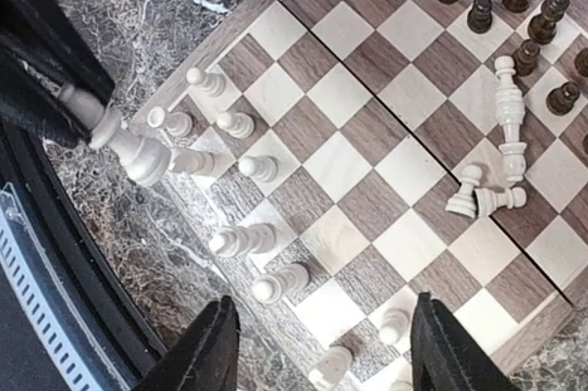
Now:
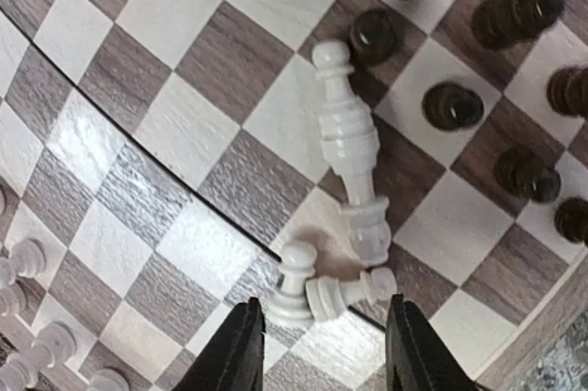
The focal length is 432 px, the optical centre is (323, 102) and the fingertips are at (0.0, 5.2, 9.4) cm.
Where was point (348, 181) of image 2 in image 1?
[507, 128]
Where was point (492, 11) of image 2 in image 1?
[586, 53]
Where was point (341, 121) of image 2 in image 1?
[508, 94]
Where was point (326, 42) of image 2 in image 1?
[503, 56]
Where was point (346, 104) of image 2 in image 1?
[511, 86]
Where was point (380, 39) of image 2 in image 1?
[534, 54]
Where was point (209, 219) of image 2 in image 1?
[417, 150]
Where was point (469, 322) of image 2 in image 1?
[562, 241]
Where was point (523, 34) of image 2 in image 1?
out of view
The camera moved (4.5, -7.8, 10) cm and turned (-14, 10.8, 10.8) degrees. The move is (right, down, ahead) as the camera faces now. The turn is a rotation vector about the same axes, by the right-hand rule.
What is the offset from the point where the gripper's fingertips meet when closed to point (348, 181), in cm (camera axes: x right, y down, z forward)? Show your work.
Match in image 1: (507, 128)
Lens distortion: large, but it mostly cancels out here
With the camera's turn undone = (507, 128) rotated by (14, -10.8, -10.8) degrees = (412, -3)
Parallax in y = -3 − 181 = -184 px
Pixels from centre = -3 − 102 = -105 px
Depth = (focal length × move down − pixels from centre × move ahead) ÷ parallax = (432 × (-7.8) − (-105) × 10) ÷ (-184) = (-3369.6 − (-1050)) ÷ (-184) = -2319.6 ÷ (-184) = 12.6 cm
Right of the camera = (x − centre x) × depth ÷ focal length = (348 − 323) × 12.6 ÷ 432 = 0.7 cm
Down from the camera = (y − centre y) × depth ÷ focal length = (181 − 102) × 12.6 ÷ 432 = 2.3 cm
Offset = (right, down, depth) − fingertips = (0.7, 2.3, 12.6) − (0.0, 5.2, 9.4) = (0.7, -2.9, 3.2) cm
Between the fingers? no
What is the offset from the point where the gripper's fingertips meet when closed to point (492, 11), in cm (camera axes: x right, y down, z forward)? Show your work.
Match in image 1: (586, 53)
Lens distortion: too large to triangulate
Depth by eye ≈ 11.6 cm
Right of the camera ≈ 4.9 cm
Down from the camera ≈ -2.6 cm
Offset = (right, down, depth) − fingertips = (4.9, -2.6, 11.6) − (0.0, 5.2, 9.4) = (4.9, -7.8, 2.2) cm
Between the fingers? no
